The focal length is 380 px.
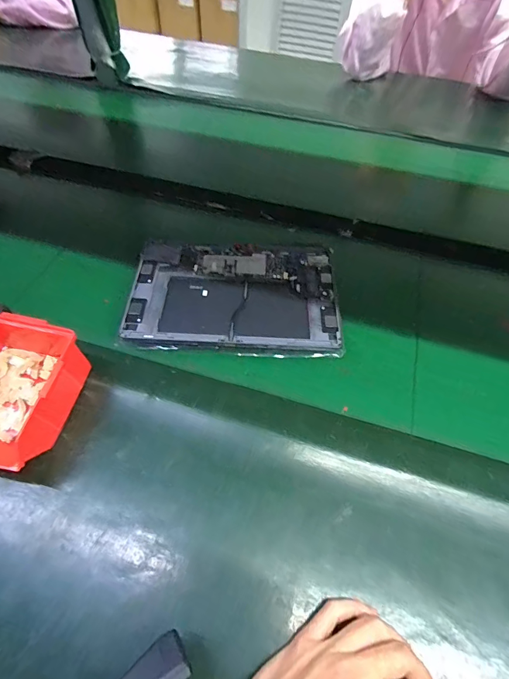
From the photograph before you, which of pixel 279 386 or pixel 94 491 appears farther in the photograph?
pixel 279 386

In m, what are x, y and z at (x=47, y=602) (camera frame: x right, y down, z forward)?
(-0.168, 0.213, 0.308)

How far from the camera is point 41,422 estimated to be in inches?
13.61

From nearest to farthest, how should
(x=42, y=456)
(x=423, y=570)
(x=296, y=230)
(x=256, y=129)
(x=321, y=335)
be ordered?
1. (x=423, y=570)
2. (x=42, y=456)
3. (x=321, y=335)
4. (x=296, y=230)
5. (x=256, y=129)

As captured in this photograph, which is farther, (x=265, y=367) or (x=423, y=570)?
(x=265, y=367)

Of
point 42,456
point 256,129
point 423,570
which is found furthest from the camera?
point 256,129

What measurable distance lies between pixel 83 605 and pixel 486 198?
1.247 m

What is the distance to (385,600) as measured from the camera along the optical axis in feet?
1.043

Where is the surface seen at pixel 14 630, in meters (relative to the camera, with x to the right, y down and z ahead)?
(-0.189, 0.229, 0.299)

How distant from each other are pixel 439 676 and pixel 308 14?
2659 millimetres

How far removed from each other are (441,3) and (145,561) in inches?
51.17

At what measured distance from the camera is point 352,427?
1.306ft

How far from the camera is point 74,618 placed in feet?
0.995

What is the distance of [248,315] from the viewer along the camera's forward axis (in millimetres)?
459

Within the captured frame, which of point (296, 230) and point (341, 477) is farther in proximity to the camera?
point (296, 230)

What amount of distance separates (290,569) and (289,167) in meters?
1.133

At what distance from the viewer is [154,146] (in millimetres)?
1022

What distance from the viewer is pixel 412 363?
456 mm

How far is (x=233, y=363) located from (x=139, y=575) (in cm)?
21.5

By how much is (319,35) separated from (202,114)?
1627mm

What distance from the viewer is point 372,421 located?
408 millimetres

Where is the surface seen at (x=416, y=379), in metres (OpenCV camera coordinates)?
(0.189, 0.047, 0.442)

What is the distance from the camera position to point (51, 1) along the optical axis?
102.3 cm
